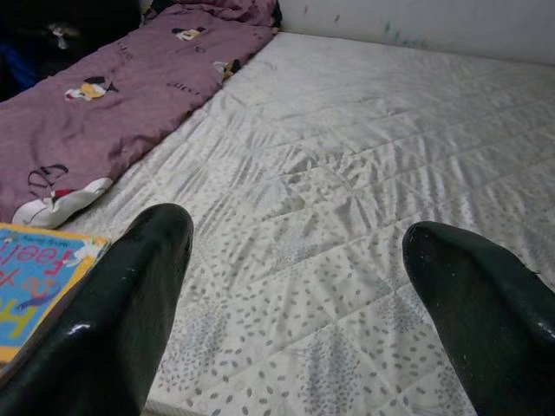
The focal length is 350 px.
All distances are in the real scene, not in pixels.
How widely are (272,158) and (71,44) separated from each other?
94.2 centimetres

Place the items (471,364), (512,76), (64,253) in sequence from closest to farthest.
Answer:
(471,364), (64,253), (512,76)

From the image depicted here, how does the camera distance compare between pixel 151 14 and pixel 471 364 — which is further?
pixel 151 14

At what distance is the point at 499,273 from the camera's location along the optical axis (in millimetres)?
66

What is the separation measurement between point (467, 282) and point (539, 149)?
0.86 meters

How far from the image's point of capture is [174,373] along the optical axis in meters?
0.36

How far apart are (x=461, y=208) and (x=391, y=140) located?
0.723ft

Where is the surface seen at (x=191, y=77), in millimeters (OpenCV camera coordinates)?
(-217, -327, 870)

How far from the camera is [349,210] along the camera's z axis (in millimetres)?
564

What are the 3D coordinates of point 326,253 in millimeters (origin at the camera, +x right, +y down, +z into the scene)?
(66, 62, 491)

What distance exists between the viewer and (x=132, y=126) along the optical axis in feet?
2.25

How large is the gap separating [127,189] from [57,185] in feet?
0.33

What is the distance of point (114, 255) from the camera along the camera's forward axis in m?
0.07

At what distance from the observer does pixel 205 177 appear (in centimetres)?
61.3

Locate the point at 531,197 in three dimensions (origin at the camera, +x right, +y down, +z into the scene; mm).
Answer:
(444, -22, 614)

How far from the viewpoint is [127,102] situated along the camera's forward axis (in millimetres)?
765

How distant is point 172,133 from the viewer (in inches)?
28.27

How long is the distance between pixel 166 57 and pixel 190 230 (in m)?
0.99

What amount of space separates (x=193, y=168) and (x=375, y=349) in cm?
42.3

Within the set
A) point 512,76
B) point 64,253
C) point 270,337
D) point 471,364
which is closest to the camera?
point 471,364

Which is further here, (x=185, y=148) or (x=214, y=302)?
(x=185, y=148)

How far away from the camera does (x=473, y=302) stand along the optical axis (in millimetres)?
71

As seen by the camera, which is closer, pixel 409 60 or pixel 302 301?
pixel 302 301
